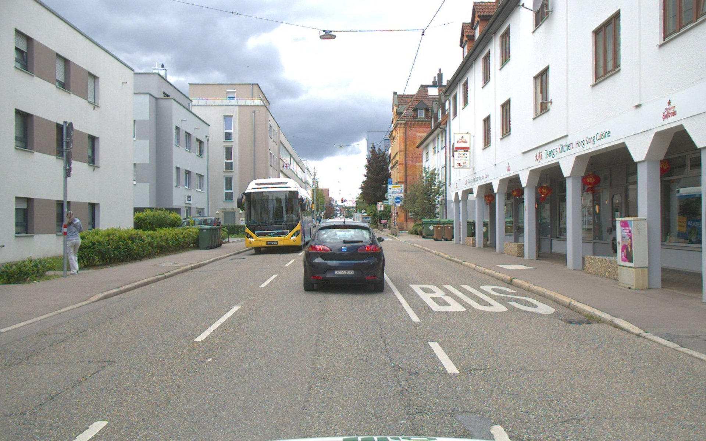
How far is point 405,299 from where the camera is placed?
37.7 ft

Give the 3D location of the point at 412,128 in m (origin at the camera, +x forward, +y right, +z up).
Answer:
(65.72, 5.91, 9.35)

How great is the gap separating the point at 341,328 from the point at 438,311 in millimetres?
2370

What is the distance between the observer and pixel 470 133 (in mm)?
29745

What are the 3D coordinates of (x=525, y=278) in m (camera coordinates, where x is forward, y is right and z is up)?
(14.69, 4.12, -1.44)

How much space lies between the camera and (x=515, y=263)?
18.9 m

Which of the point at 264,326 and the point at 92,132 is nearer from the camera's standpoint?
the point at 264,326

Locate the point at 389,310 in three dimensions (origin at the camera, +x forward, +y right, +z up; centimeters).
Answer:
(1016, 53, -152)

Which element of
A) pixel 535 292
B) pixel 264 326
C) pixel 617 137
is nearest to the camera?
pixel 264 326

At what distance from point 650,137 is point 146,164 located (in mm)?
33990

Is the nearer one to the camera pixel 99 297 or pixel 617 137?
pixel 99 297

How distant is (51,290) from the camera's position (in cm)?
1266

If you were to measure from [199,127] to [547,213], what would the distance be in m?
31.5

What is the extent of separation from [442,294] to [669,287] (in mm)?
4647

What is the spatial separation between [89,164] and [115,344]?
22151 mm

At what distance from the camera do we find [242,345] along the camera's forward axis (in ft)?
24.0

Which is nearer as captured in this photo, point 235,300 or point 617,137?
point 235,300

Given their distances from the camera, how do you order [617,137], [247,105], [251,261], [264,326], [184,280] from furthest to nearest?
[247,105] → [251,261] → [184,280] → [617,137] → [264,326]

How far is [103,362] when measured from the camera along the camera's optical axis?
6663mm

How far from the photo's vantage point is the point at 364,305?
1048 cm

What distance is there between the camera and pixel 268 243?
27067mm

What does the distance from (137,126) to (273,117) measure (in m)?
24.4

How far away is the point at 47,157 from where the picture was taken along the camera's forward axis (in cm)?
2363
